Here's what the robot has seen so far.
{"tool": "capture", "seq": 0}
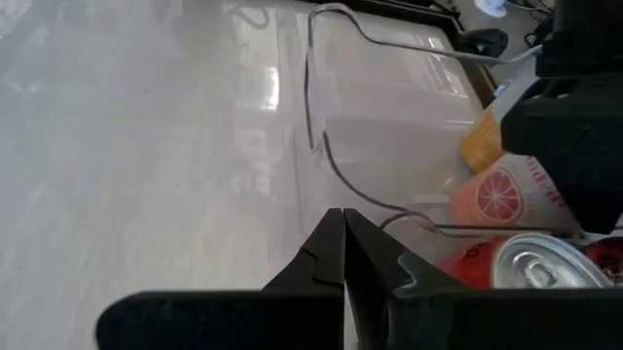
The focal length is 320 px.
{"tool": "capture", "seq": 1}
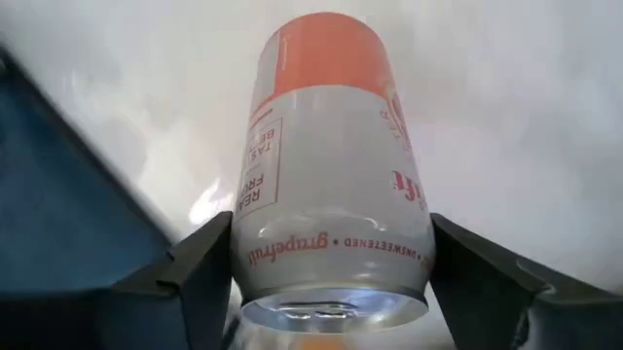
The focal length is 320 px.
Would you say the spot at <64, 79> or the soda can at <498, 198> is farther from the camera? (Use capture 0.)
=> The spot at <64, 79>
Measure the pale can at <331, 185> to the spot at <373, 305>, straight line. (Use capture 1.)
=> Approx. 3.4cm
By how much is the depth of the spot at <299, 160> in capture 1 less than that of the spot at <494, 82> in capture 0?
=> 33.1cm
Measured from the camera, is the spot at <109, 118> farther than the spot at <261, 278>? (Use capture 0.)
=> Yes
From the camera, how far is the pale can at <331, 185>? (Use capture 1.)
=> Approx. 7.8cm
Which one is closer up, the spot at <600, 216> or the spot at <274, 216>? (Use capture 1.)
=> The spot at <274, 216>
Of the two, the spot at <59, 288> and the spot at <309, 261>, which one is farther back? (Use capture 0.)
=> The spot at <59, 288>
